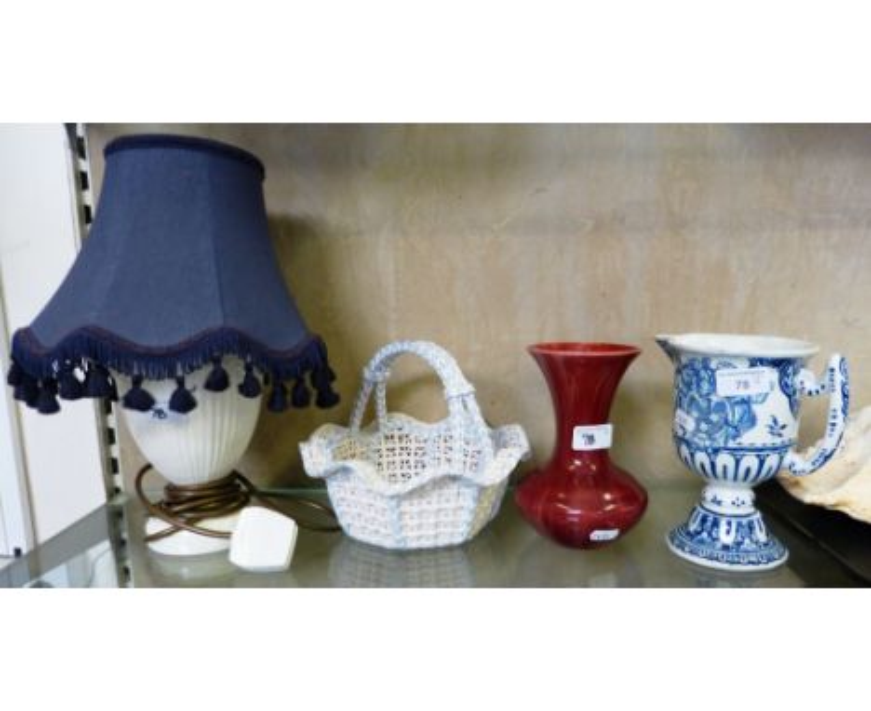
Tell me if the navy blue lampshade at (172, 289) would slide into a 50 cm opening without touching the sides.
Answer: yes
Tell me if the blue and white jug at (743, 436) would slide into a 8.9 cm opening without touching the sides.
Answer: no
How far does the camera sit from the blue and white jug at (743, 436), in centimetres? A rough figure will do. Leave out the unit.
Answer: 53
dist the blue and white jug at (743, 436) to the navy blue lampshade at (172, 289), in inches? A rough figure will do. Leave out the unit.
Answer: 18
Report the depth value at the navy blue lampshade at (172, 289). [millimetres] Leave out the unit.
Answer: 494
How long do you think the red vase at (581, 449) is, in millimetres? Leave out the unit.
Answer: 175
